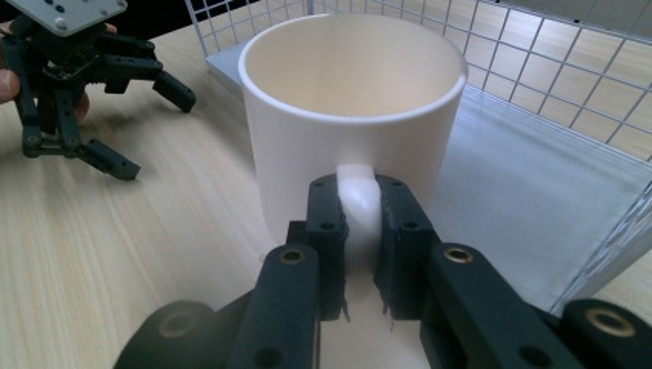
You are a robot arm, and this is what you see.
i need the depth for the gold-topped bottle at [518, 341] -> I don't see a gold-topped bottle.
